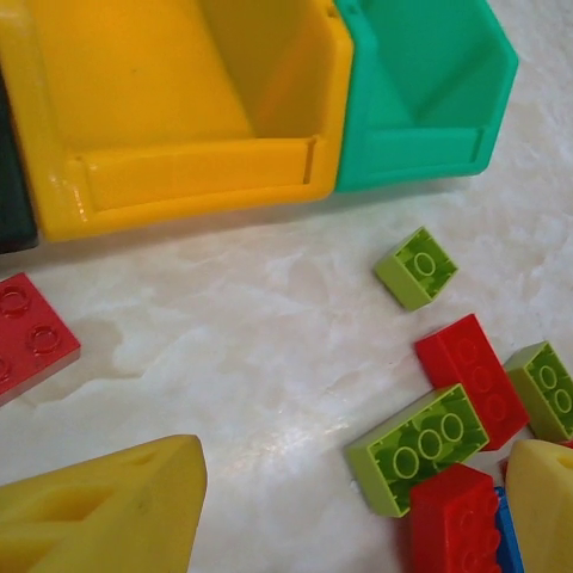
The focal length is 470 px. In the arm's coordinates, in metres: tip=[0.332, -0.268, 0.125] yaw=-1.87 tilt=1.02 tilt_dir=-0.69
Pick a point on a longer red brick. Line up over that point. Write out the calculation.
Longer red brick: pixel (470, 380)
Where the gripper would land: (202, 487)
Error right in the image ≈ 0.120 m
Error up in the image ≈ 0.054 m
Image right, in the arm's axes = (cos(yaw), sin(yaw)) = (cos(-1.87), sin(-1.87)) = (-0.295, -0.956)
Image up, in the arm's axes = (-sin(yaw), cos(yaw)) = (0.956, -0.295)
Move = error right × image right + error up × image up = 0.120 × (-0.295, -0.956) + 0.054 × (0.956, -0.295) = (0.016, -0.131) m
New position = tip + move = (0.332, -0.268) + (0.016, -0.131) = (0.348, -0.399) m
Length of the move = √(0.016² + (-0.131)²) = 0.132 m
Already lined up (within 0.02 m)? 0.132 ≥ 0.02, so no
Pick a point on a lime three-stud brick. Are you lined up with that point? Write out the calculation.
Lime three-stud brick: pixel (418, 448)
Where the gripper would land: (202, 487)
Error right in the image ≈ 0.085 m
Error up in the image ≈ 0.018 m
Image right, in the arm's axes = (cos(yaw), sin(yaw)) = (cos(-1.87), sin(-1.87)) = (-0.295, -0.956)
Image up, in the arm's axes = (-sin(yaw), cos(yaw)) = (0.956, -0.295)
Move = error right × image right + error up × image up = 0.085 × (-0.295, -0.956) + 0.018 × (0.956, -0.295) = (-0.008, -0.087) m
New position = tip + move = (0.332, -0.268) + (-0.008, -0.087) = (0.324, -0.355) m
Length of the move = √((-0.008)² + (-0.087)²) = 0.087 m
Lined up (within 0.02 m)? 0.087 ≥ 0.02, so no
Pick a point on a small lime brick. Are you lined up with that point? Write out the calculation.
Small lime brick: pixel (417, 266)
Where the gripper would land: (202, 487)
Error right in the image ≈ 0.088 m
Error up in the image ≈ 0.109 m
Image right, in the arm's axes = (cos(yaw), sin(yaw)) = (cos(-1.87), sin(-1.87)) = (-0.295, -0.956)
Image up, in the arm's axes = (-sin(yaw), cos(yaw)) = (0.956, -0.295)
Move = error right × image right + error up × image up = 0.088 × (-0.295, -0.956) + 0.109 × (0.956, -0.295) = (0.078, -0.116) m
New position = tip + move = (0.332, -0.268) + (0.078, -0.116) = (0.410, -0.384) m
Length of the move = √(0.078² + (-0.116)²) = 0.140 m
Lined up (within 0.02 m)? 0.140 ≥ 0.02, so no
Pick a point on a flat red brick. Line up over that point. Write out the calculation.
Flat red brick: pixel (14, 340)
Where the gripper would land: (202, 487)
Error right in the image ≈ -0.071 m
Error up in the image ≈ 0.040 m
Image right, in the arm's axes = (cos(yaw), sin(yaw)) = (cos(-1.87), sin(-1.87)) = (-0.295, -0.956)
Image up, in the arm's axes = (-sin(yaw), cos(yaw)) = (0.956, -0.295)
Move = error right × image right + error up × image up = -0.071 × (-0.295, -0.956) + 0.040 × (0.956, -0.295) = (0.059, 0.056) m
New position = tip + move = (0.332, -0.268) + (0.059, 0.056) = (0.391, -0.212) m
Length of the move = √(0.059² + 0.056²) = 0.081 m
Already lined up (within 0.02 m)? 0.081 ≥ 0.02, so no
